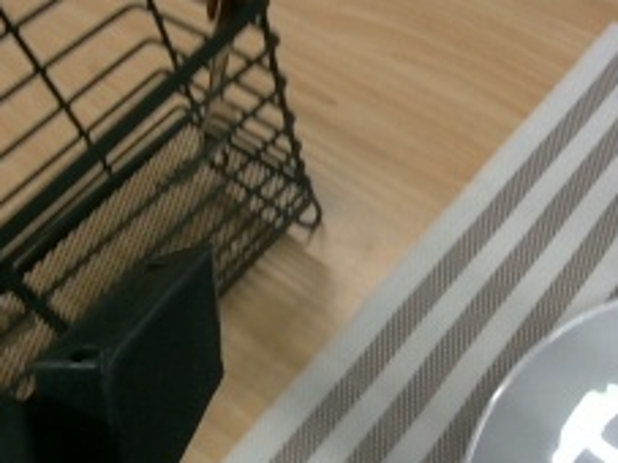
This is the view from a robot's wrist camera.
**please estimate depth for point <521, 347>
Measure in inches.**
9.2 inches

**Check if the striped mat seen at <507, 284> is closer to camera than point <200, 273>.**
No

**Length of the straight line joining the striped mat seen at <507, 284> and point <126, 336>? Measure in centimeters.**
21.0 centimeters

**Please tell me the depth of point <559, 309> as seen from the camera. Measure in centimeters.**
24.0 centimeters

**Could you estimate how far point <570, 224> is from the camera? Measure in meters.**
0.262 meters

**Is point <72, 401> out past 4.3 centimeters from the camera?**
Yes

